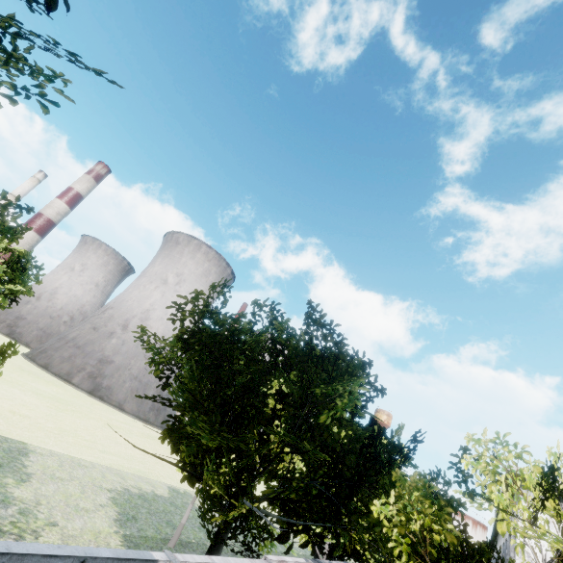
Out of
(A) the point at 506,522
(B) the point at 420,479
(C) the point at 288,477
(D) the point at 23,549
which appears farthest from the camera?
(B) the point at 420,479

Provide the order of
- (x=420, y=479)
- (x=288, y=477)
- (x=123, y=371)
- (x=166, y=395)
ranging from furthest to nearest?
(x=166, y=395)
(x=123, y=371)
(x=420, y=479)
(x=288, y=477)

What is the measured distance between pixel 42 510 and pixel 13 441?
7.63 m

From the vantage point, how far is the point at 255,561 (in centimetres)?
550

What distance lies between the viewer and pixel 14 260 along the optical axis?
32.1ft

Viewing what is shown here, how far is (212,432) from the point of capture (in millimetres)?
8190

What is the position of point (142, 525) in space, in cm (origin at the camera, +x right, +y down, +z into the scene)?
(-693, 1220, 1511)

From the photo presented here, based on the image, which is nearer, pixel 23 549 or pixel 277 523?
pixel 23 549

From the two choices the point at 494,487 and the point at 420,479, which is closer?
the point at 494,487

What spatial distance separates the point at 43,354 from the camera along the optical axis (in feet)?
202

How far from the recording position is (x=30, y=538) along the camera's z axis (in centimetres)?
969

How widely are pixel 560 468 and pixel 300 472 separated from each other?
5.91 meters

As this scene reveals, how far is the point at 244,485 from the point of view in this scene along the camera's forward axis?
8.66 m

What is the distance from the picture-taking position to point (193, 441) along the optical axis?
28.0 feet

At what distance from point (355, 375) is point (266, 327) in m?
3.45

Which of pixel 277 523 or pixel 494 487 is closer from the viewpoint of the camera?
pixel 494 487

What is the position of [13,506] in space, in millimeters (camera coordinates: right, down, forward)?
(-9700, 8169, 10865)

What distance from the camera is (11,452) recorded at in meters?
15.1

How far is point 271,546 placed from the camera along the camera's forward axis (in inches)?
373

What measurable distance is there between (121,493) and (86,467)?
3.10 m

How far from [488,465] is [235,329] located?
6.61m

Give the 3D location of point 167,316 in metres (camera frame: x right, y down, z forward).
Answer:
(-27.98, 8.64, 74.71)

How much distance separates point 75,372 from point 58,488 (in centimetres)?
5442
